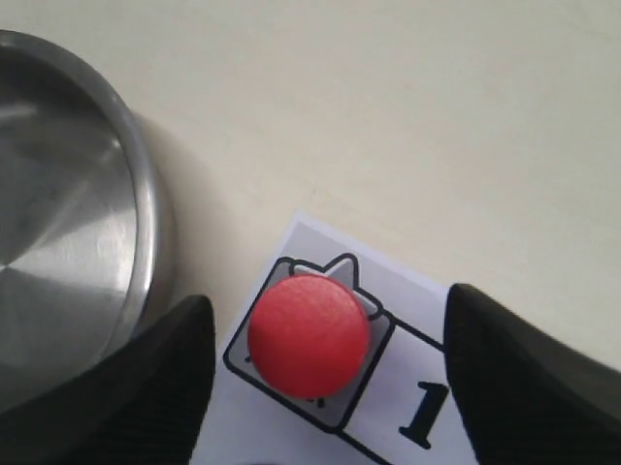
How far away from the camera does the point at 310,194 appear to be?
20.1 cm

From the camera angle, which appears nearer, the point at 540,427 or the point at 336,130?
the point at 540,427

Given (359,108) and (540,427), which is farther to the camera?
(359,108)

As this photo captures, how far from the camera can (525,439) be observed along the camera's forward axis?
78mm

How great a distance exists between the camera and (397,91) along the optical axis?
207mm

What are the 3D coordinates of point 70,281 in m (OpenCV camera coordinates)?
(-0.102, 0.029, 0.206)

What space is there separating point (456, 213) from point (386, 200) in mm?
28

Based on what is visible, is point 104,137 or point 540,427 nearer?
point 540,427

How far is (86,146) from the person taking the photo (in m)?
0.219

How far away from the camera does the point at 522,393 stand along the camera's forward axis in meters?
0.079

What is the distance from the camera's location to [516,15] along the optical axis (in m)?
0.208

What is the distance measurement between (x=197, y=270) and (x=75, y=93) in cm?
8.7

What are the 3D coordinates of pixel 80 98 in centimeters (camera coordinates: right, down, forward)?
(-9.5, -4.7, 19.9)

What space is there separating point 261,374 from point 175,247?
8.4cm

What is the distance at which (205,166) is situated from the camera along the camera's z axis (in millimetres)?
211

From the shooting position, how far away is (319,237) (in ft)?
0.641

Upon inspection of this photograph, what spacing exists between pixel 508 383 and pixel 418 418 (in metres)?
0.100

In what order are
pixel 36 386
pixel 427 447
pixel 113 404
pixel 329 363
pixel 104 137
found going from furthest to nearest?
pixel 104 137, pixel 36 386, pixel 427 447, pixel 329 363, pixel 113 404

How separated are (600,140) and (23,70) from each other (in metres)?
0.236

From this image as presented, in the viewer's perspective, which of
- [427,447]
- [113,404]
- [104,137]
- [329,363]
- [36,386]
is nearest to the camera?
[113,404]

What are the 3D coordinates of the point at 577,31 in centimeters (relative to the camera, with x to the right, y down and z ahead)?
(11.2, -7.6, 20.2)

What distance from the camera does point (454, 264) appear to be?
18.5 centimetres

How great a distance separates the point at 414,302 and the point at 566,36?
129mm
